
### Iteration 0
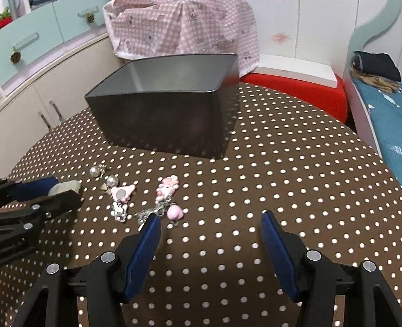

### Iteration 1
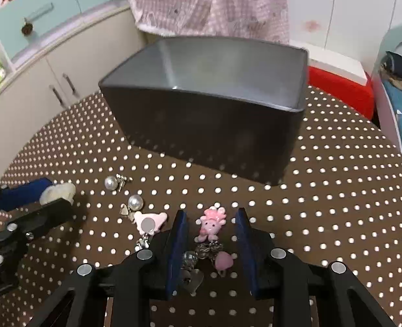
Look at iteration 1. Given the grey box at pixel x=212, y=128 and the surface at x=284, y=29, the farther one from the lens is the surface at x=284, y=29.
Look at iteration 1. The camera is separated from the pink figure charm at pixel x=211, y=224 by 12.0 centimetres.
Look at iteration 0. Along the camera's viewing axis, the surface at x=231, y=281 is 11.1 centimetres out.
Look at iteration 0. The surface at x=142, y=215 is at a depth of 15.2 centimetres.
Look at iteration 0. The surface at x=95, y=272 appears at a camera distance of 6.0 centimetres.
